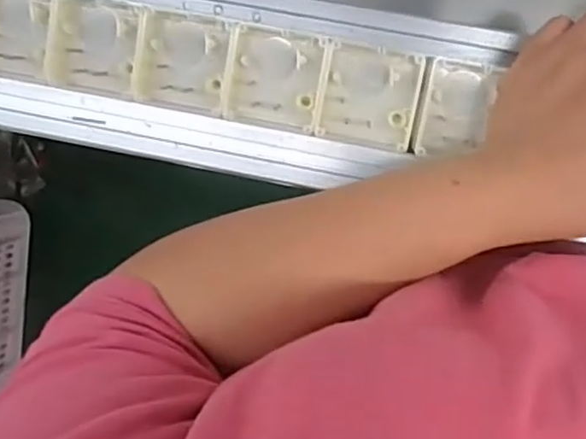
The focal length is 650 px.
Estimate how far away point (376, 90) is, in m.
0.335
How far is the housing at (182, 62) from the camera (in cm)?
35.5
